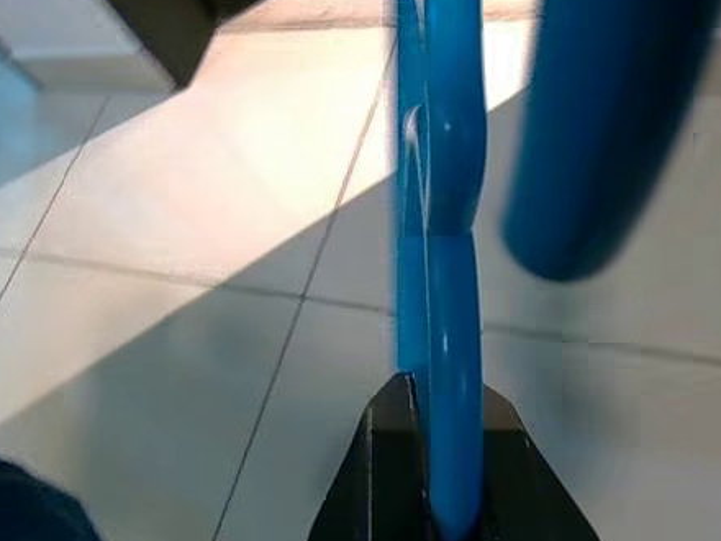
The camera sees the spot at (625, 13) at a depth of 0.069 meters.
The vector from the spot at (243, 336) to the spot at (625, 13) has a length of 0.851 meters.
Between the spot at (181, 402) and the spot at (456, 277), the distance is 0.867 meters.
The real-world distance between the spot at (457, 436) and the spot at (333, 502) is approximately 0.016 meters.
The spot at (457, 436) appears at a camera distance of 0.069 meters.
For the spot at (243, 336) versus the spot at (333, 502), closer to the camera is the spot at (333, 502).
